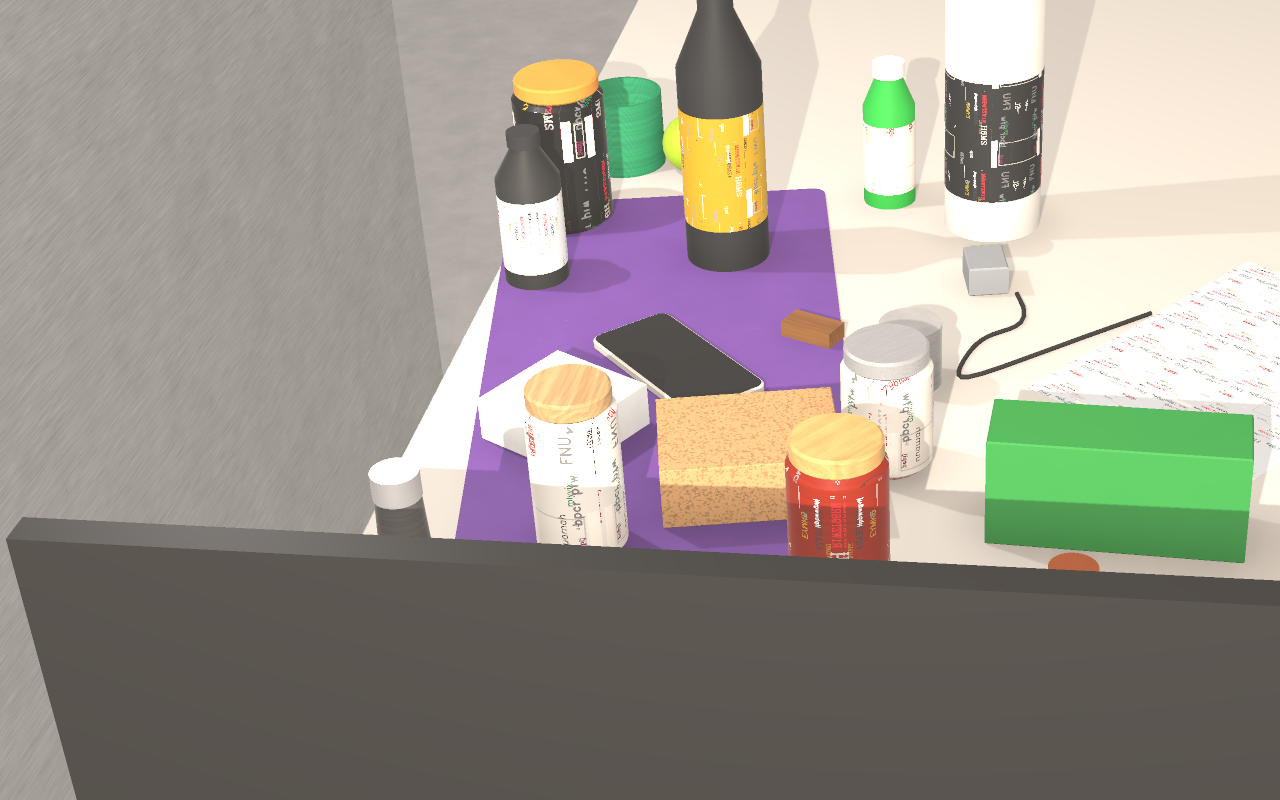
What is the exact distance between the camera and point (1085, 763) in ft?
3.367

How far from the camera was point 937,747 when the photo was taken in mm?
1038

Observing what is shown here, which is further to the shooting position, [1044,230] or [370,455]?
[370,455]

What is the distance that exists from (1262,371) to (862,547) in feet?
1.614

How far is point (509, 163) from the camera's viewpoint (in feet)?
6.142

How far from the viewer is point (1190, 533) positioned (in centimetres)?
148.9

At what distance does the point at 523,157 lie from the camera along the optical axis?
186.7cm

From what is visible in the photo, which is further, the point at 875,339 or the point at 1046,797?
the point at 875,339

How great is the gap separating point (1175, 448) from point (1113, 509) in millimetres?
63

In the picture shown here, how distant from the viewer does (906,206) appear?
2016 millimetres

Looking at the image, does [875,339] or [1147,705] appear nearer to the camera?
[1147,705]

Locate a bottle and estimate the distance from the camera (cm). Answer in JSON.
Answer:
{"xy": [889, 137], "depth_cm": 197.4}

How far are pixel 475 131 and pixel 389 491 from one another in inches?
103.04

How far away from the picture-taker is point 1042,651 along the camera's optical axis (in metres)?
0.996

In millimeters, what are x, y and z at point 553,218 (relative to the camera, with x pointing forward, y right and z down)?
(1892, -77, -162)

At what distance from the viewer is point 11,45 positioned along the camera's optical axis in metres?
1.736

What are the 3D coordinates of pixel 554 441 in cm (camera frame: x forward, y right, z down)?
(148.4, -6.0, 2.9)

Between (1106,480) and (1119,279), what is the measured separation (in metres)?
0.424

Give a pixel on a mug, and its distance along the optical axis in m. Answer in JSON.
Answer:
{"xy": [633, 126], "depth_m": 2.088}
